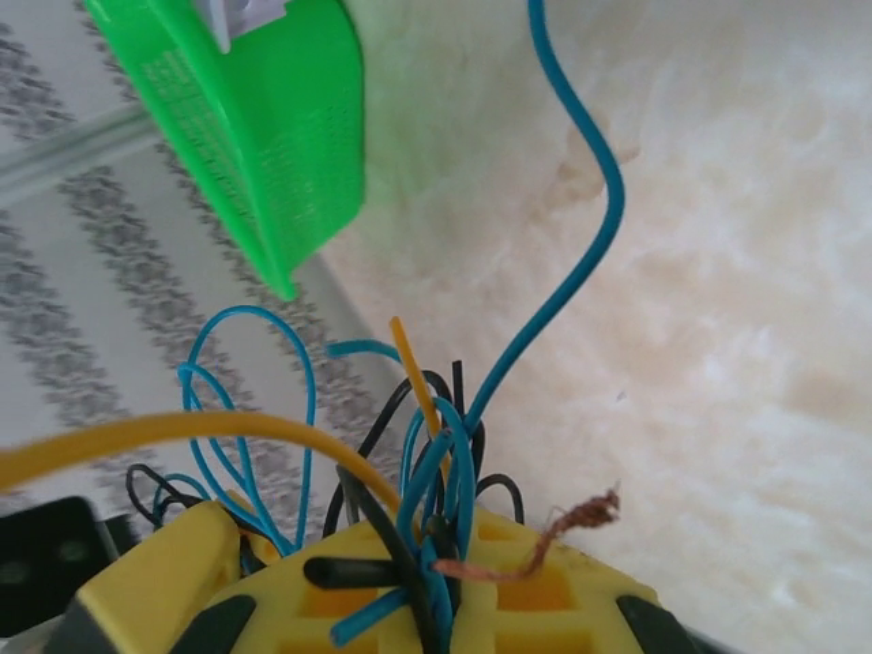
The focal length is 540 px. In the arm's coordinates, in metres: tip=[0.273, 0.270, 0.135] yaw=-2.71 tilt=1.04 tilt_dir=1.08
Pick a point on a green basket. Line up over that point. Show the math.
Green basket: pixel (262, 119)
Where the gripper would land: (851, 210)
Offset right in the picture ≈ -0.223 m
Offset up in the picture ≈ -0.068 m (measured parallel to the ground, though from here the point appears above the landing spot)
Picture right, in the arm's axes = (cos(yaw), sin(yaw)) = (cos(-2.71), sin(-2.71)) = (-0.908, -0.418)
Picture up, in the arm's axes = (-sin(yaw), cos(yaw)) = (0.418, -0.908)
Move = offset right × picture right + offset up × picture up = -0.223 × (-0.908, -0.418) + (-0.068) × (0.418, -0.908) = (0.174, 0.155) m
New position = tip + move = (0.273, 0.270) + (0.174, 0.155) = (0.447, 0.425) m
Length of the move = √(0.174² + 0.155²) = 0.233 m
Lined up before the move (within 0.02 m)? 0.233 ≥ 0.02, so no
